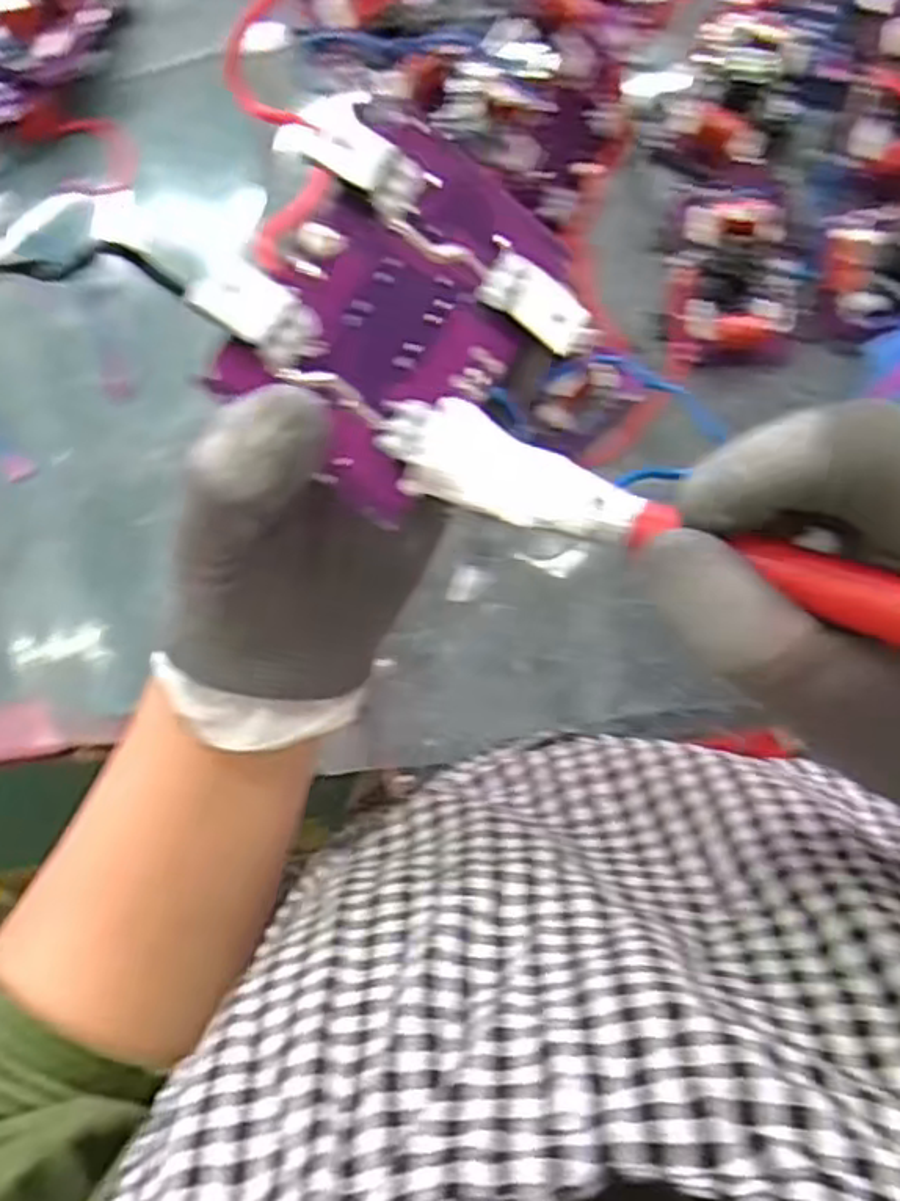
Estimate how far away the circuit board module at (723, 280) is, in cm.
52.4
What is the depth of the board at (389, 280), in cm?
25.9
